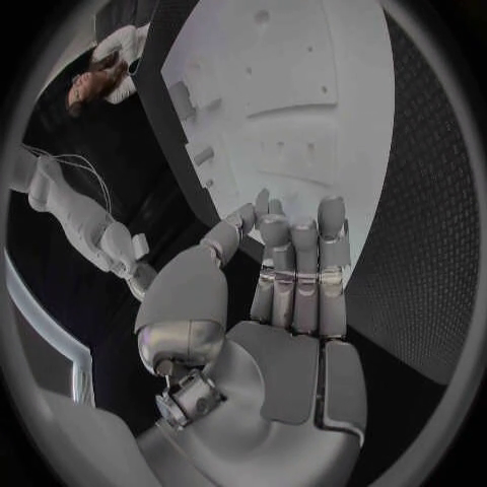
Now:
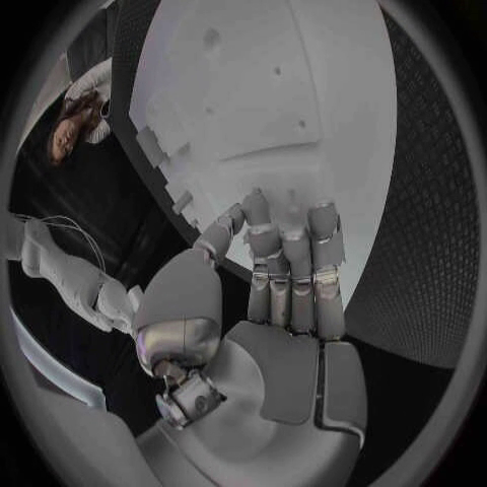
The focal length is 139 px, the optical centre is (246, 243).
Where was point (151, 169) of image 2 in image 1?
[172, 130]
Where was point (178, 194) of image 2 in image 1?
[199, 149]
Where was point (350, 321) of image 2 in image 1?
[348, 306]
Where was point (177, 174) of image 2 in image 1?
[202, 130]
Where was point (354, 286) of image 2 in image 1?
[357, 259]
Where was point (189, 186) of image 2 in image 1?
[212, 141]
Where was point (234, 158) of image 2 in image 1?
[262, 115]
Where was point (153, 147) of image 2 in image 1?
[184, 100]
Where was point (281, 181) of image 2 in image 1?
[302, 136]
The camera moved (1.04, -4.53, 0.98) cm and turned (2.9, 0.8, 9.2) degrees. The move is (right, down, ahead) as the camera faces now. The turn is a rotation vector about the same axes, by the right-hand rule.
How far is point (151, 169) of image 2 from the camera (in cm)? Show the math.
In image 1: (172, 130)
Lens distortion: too large to triangulate
Estimated depth ≈ 32.8 cm
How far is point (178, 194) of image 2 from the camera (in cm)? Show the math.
In image 1: (199, 149)
Lens distortion: too large to triangulate
Estimated depth ≈ 26.4 cm
